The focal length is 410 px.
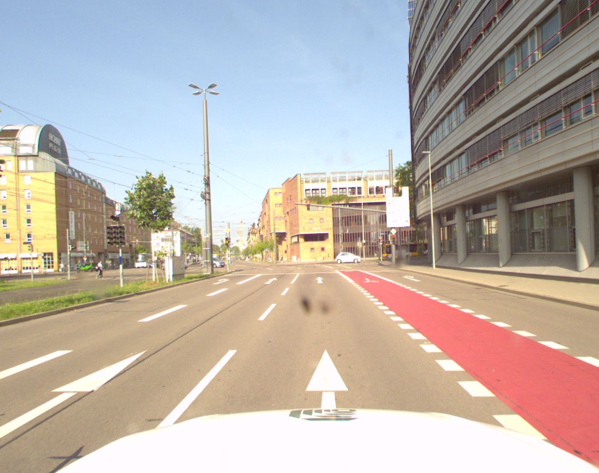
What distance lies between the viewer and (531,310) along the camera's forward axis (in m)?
10.2

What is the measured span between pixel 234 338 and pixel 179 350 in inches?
44.4

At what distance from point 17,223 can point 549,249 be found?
90526 millimetres

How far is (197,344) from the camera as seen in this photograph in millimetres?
6972

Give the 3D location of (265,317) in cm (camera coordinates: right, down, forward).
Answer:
(-81, 196, 1000)

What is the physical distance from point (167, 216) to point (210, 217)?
9.65 meters

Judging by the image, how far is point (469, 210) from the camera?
27.2 meters

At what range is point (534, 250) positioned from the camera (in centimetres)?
1940

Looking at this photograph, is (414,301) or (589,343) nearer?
(589,343)

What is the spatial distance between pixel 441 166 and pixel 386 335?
24.0m

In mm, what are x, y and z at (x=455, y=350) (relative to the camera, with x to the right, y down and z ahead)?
(2439, 1750, 6187)

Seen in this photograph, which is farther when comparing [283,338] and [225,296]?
[225,296]

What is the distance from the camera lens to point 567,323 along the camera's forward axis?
815cm

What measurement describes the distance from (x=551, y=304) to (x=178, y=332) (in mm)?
9820

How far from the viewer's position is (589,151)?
13.8m

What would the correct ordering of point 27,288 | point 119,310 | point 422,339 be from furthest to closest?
1. point 27,288
2. point 119,310
3. point 422,339

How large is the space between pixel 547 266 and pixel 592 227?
2874mm

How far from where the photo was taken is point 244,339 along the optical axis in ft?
24.2

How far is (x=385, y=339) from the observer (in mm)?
7175

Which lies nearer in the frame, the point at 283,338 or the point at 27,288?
the point at 283,338

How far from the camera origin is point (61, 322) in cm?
996

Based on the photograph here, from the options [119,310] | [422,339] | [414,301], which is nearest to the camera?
[422,339]

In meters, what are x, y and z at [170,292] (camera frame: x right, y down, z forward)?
(-5.44, 2.37, 17.69)
